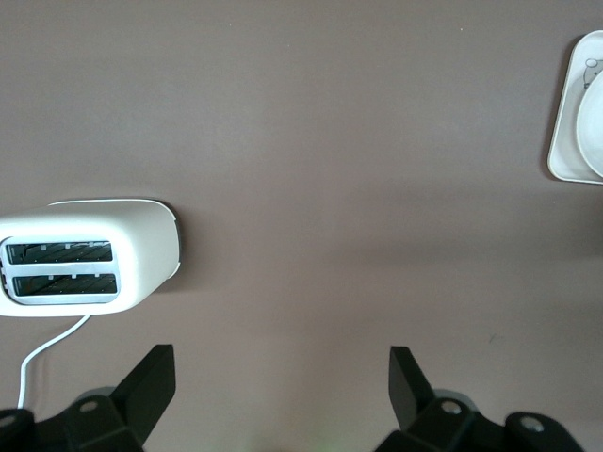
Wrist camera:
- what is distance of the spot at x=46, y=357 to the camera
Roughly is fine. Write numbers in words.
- Six hundred forty-four millimetres
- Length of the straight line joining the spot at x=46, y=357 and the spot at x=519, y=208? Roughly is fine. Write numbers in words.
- Eight hundred fifty-four millimetres
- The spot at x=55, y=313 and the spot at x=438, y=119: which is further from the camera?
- The spot at x=438, y=119
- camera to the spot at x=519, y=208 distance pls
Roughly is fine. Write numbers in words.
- Five hundred ninety-four millimetres
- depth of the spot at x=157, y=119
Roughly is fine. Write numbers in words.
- Five hundred sixty-four millimetres
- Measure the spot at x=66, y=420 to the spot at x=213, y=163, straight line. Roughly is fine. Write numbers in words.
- Five hundred eight millimetres
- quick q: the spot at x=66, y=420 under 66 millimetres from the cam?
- No
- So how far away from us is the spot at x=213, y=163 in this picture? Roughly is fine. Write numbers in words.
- Five hundred seventy-eight millimetres
